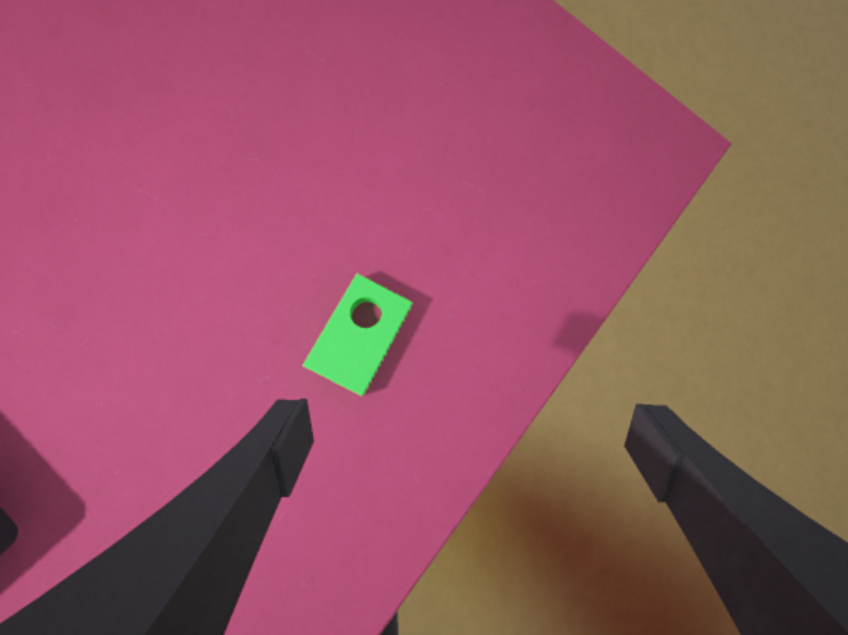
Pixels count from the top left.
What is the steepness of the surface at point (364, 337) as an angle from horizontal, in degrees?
0

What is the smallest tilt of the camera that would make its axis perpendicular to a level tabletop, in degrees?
12

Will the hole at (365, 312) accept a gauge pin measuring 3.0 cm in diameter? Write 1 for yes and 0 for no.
0

